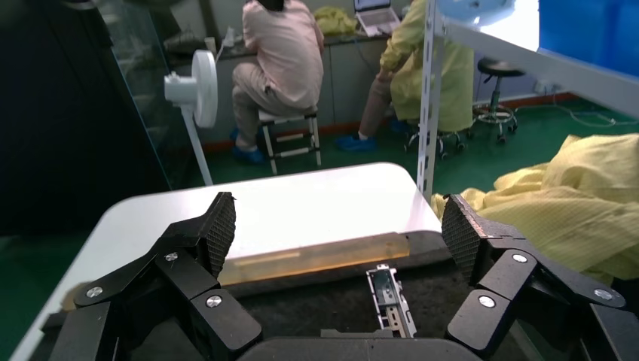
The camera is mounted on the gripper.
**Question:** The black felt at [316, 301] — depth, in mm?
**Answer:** It's about 384 millimeters away.

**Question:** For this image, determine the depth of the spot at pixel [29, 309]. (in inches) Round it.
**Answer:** I'd say 59 inches.

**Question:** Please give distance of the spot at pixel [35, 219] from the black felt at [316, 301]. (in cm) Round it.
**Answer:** About 204 centimeters.

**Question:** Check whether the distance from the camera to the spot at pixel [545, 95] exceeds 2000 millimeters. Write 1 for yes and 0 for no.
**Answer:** 1

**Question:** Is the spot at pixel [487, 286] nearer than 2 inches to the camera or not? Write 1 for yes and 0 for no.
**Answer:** 0

